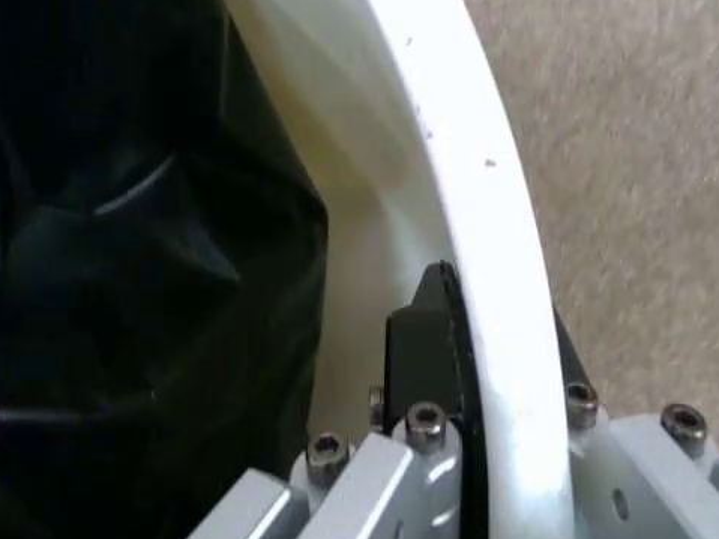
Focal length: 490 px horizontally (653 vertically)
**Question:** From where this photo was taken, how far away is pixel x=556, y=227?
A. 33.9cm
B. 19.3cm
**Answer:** A.

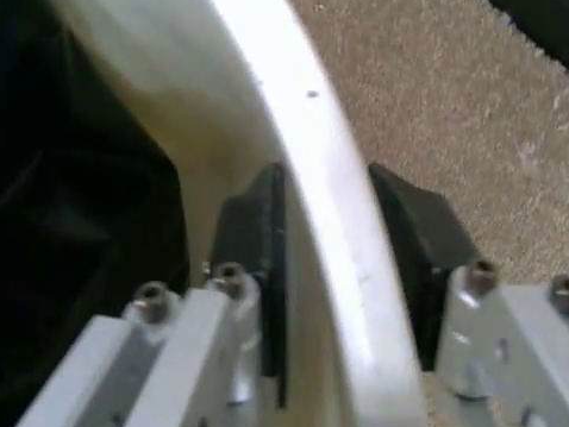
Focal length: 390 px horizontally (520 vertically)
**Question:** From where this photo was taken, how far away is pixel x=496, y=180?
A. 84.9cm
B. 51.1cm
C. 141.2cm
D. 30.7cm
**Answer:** D.

